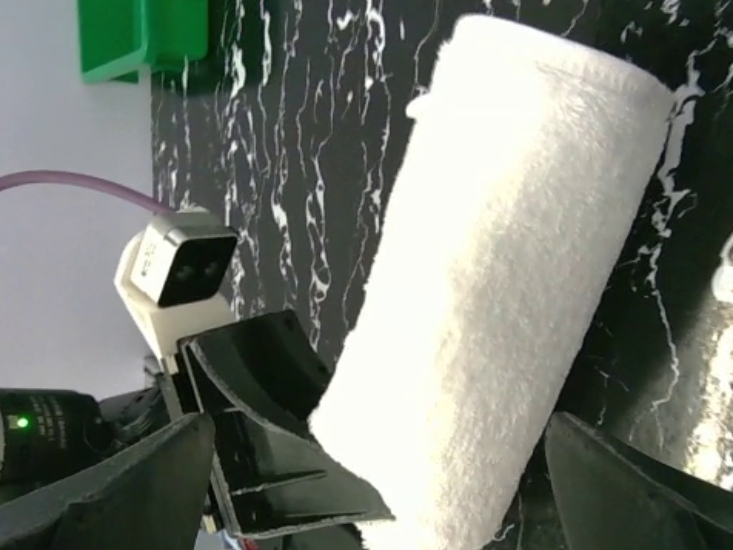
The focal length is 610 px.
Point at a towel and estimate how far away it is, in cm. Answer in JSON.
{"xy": [538, 136], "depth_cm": 18.9}
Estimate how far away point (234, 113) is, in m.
0.521
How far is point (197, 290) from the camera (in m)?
0.303
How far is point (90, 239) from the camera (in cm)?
73.2
